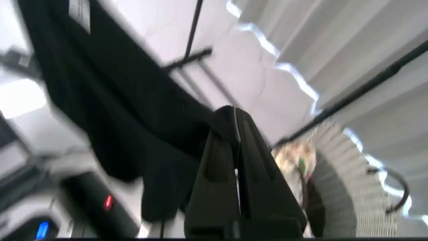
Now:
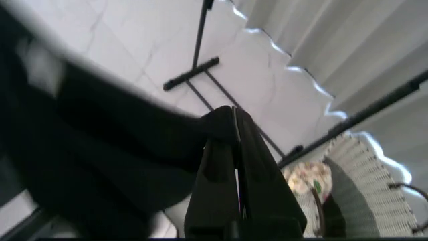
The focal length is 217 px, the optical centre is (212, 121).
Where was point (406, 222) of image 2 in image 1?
[381, 205]
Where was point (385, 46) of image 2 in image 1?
[370, 45]
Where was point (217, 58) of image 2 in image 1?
[209, 49]
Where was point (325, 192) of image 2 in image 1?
[309, 171]
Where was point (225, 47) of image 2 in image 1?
[218, 38]
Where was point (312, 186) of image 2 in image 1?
[297, 165]
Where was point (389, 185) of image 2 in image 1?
[367, 170]
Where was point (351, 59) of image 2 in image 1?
[338, 57]
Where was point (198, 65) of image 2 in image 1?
[191, 53]
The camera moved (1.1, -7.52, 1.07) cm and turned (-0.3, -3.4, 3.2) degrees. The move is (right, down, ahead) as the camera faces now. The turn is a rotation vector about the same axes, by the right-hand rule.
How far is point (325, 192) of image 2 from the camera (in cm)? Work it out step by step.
Match in image 1: (309, 171)
Lens distortion: small
With the camera's turn undone = (309, 171) rotated by (0.3, 3.4, -3.2) degrees = (327, 165)
Shift in y = 165 − 192 = -27 px
Pixels from centre = 165 − 121 = 44 px
Depth = (focal length × move down − pixels from centre × move ahead) ÷ shift = (217 × (-7.52) − 44 × 1.07) ÷ (-27) = (-1631.84 − 47.08) ÷ (-27) = -1678.92 ÷ (-27) = 62.2 cm
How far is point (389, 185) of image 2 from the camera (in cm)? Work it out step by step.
Match in image 1: (367, 170)
Lens distortion: small
With the camera's turn undone = (367, 170) rotated by (0.3, 3.4, -3.2) degrees = (390, 162)
Shift in y = 162 − 185 = -23 px
Pixels from centre = 162 − 121 = 41 px
Depth = (focal length × move down − pixels from centre × move ahead) ÷ shift = (217 × (-7.52) − 41 × 1.07) ÷ (-23) = (-1631.84 − 43.87) ÷ (-23) = -1675.71 ÷ (-23) = 72.9 cm
